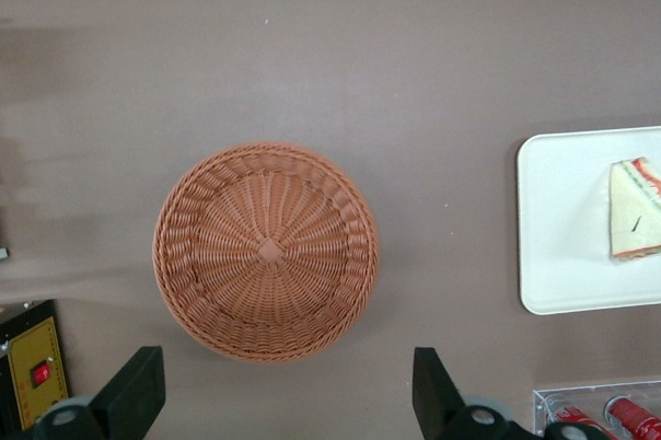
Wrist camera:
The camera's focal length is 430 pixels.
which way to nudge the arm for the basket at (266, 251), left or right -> Left
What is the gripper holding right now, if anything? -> Nothing, it's empty.
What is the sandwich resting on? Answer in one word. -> Tray
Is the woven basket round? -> Yes, it's round.
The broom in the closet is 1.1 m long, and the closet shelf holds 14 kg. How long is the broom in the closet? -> 1.1 m
